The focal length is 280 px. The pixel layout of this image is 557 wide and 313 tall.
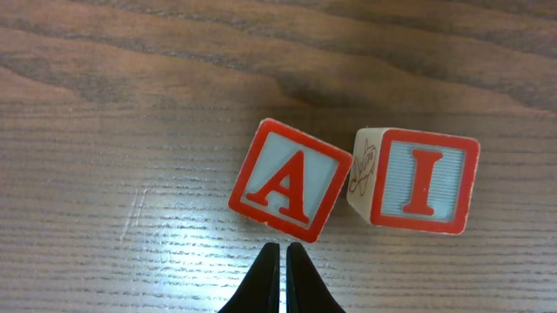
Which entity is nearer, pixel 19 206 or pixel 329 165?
pixel 329 165

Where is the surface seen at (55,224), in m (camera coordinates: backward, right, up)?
(-0.116, -0.094, -0.028)

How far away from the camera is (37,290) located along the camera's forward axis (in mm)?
119

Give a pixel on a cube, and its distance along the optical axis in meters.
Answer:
(291, 179), 0.084 meters

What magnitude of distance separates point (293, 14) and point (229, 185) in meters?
0.072

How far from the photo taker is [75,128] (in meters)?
0.113

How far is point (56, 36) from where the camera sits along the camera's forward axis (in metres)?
0.110

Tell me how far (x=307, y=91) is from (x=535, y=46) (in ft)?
0.298

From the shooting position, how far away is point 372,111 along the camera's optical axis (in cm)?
11.2

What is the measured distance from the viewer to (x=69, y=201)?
4.54 inches

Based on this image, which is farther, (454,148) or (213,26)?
(213,26)

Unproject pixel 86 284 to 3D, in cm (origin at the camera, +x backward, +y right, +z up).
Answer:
(-11.9, -8.2, -5.4)

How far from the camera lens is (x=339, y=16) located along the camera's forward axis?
0.109m

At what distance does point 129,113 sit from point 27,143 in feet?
0.144

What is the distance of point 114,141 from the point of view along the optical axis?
0.371 ft

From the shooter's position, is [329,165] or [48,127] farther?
[48,127]

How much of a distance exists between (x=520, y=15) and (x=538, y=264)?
102 mm

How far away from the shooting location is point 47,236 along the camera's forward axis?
0.383 ft
